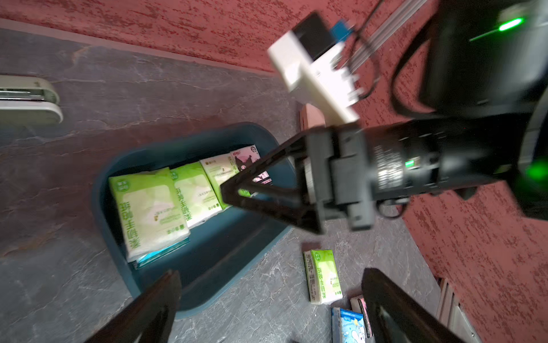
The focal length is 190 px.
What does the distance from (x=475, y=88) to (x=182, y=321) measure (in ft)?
1.03

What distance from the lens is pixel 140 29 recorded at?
332mm

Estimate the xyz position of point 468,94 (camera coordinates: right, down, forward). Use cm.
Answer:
(11.5, -4.1, 11.2)

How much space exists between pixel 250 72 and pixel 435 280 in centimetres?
76.6

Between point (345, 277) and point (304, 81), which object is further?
point (345, 277)

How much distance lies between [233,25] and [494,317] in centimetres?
98.9

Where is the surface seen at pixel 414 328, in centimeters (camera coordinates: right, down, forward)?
(4.7, 4.9, 6.3)

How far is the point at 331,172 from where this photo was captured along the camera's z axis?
0.12 m

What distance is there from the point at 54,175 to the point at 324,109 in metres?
0.28

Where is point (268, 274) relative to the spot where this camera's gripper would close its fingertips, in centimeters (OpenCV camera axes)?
(-0.6, 9.7, 19.6)

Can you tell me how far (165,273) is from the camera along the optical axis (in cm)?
8.9

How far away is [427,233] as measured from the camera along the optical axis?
62.6 cm

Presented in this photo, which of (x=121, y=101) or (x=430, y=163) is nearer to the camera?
(x=430, y=163)

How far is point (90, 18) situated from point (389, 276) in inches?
28.92

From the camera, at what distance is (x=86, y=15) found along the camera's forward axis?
28.6 cm

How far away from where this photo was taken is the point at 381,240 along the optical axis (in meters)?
0.50

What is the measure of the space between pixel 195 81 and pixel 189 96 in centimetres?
4.1

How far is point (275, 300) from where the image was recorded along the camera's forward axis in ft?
0.92

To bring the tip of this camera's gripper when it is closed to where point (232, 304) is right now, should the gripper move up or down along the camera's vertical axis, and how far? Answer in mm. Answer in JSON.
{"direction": "down", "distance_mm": 112}

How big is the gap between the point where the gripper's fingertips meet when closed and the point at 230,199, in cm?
6.9

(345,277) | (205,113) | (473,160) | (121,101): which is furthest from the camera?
(345,277)

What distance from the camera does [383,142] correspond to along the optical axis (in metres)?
0.14

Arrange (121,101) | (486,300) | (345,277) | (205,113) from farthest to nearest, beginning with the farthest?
1. (486,300)
2. (345,277)
3. (205,113)
4. (121,101)

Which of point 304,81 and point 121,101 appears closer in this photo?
point 304,81

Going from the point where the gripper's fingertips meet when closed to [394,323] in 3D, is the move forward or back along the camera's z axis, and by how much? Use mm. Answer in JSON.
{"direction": "back", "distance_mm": 20}

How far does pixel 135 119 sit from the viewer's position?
10.81 inches

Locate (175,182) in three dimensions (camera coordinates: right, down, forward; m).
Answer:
(-0.120, 0.015, 0.239)
